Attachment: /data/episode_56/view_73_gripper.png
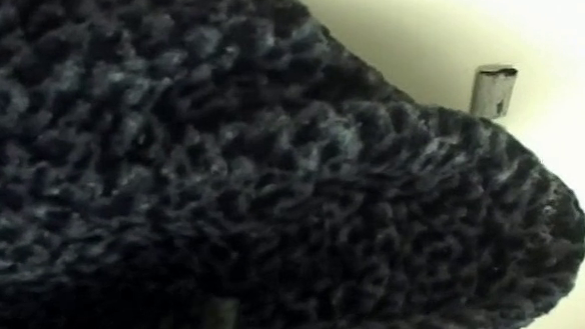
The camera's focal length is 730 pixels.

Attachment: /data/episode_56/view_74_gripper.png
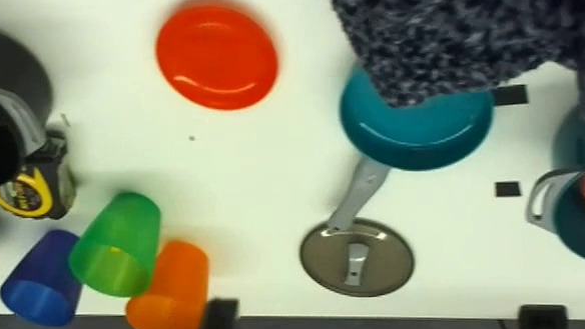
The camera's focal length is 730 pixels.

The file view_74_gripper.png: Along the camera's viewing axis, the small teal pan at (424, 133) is 58.8 centimeters out.
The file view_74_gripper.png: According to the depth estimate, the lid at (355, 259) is 71.9 centimeters from the camera.
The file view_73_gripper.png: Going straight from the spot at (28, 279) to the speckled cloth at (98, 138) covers 6.6 centimeters.
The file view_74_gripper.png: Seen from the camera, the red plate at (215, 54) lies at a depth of 57.5 centimeters.
